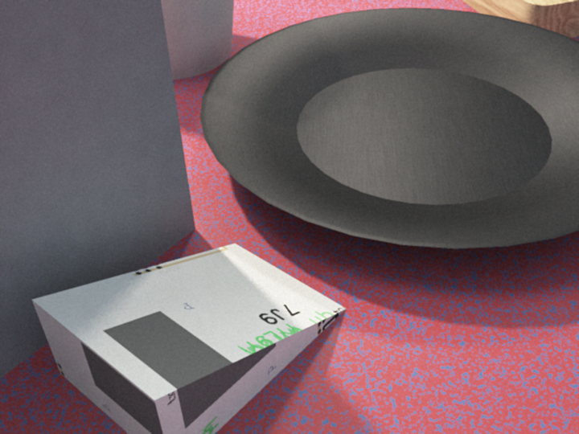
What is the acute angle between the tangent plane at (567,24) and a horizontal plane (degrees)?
90 degrees
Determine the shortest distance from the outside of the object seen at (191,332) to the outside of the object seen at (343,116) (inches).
1 inch
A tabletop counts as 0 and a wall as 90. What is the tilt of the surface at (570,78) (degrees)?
22 degrees
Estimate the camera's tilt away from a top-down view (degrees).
50 degrees
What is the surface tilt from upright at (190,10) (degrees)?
7 degrees
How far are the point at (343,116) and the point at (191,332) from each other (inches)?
7 inches
